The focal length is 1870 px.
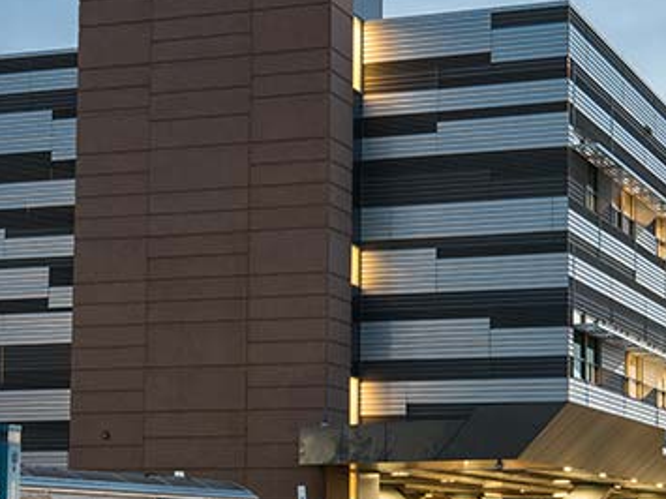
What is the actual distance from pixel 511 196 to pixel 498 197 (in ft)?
1.28

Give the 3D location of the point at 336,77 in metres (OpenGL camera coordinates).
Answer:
(0.11, 5.11, -55.65)

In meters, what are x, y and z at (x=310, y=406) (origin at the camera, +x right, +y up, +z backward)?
(-0.65, -4.55, -54.06)

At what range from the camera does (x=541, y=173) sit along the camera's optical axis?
55.3 meters

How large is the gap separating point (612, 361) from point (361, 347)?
9158mm

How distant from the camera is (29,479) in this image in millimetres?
27380

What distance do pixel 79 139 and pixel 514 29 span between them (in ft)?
45.7

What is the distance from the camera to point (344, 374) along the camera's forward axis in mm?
55055

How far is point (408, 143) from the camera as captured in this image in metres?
56.5

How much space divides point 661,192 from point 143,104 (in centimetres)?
2033

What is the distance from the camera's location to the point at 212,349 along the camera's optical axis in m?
55.5

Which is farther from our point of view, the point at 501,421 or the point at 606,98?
the point at 606,98

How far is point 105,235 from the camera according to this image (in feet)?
188

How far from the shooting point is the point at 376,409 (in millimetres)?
55802

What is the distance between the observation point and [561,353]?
54.6 metres

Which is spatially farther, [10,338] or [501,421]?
[10,338]

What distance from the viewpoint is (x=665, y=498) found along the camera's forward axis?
2822 inches

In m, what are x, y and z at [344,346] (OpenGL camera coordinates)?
(0.33, -2.86, -55.16)

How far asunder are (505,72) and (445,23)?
8.15 ft

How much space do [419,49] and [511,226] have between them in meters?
6.24
